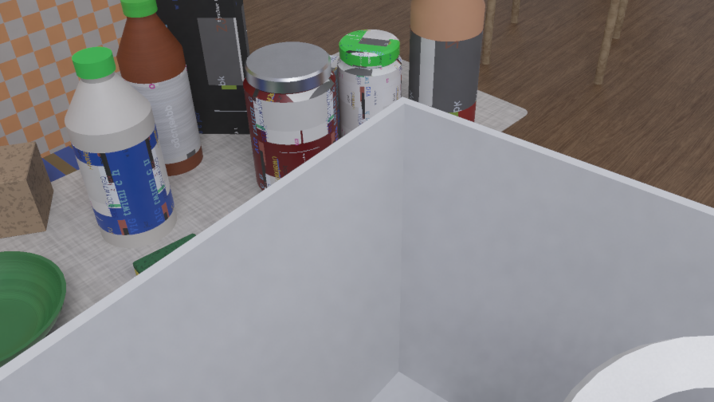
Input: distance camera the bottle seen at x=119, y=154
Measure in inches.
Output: Approximately 21.5 inches.
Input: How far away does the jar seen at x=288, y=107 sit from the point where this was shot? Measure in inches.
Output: Roughly 22.9 inches from the viewpoint.
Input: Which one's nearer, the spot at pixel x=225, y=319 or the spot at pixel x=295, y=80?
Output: the spot at pixel x=225, y=319
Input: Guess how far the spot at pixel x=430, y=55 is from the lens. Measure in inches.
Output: 24.9 inches.
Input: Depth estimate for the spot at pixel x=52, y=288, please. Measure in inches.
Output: Depth: 21.3 inches.
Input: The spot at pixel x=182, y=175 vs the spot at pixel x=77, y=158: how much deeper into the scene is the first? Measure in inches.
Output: by 5.2 inches
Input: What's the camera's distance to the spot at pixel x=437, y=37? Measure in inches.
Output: I'd say 24.4 inches.
